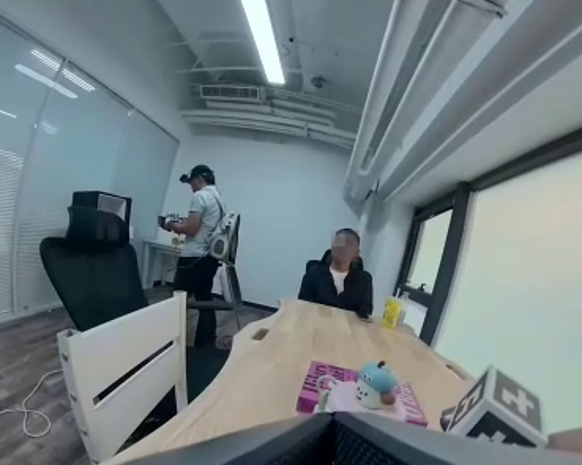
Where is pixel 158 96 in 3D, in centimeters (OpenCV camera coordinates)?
(-181.0, -190.7, 305.9)

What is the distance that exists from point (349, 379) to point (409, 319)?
173.0cm

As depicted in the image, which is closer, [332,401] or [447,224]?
[332,401]

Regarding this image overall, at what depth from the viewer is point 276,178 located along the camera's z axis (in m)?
3.683

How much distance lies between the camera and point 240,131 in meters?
3.896

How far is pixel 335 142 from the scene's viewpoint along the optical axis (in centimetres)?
334.0

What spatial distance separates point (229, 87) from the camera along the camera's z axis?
318.3 cm

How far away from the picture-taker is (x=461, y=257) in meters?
1.338

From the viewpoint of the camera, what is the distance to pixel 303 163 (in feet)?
11.996

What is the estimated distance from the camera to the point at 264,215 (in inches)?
143.00

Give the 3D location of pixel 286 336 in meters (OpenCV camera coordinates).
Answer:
(-0.021, 0.330, 0.710)

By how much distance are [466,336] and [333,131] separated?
2923 mm

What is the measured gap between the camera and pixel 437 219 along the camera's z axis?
186.0 centimetres

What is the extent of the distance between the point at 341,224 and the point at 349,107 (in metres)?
1.616

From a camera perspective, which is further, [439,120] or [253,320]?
[253,320]

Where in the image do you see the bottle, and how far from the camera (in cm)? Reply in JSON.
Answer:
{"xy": [391, 311], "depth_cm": 104.6}

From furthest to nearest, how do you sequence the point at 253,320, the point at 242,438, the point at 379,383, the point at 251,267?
1. the point at 251,267
2. the point at 253,320
3. the point at 379,383
4. the point at 242,438

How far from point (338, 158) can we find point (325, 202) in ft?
2.345
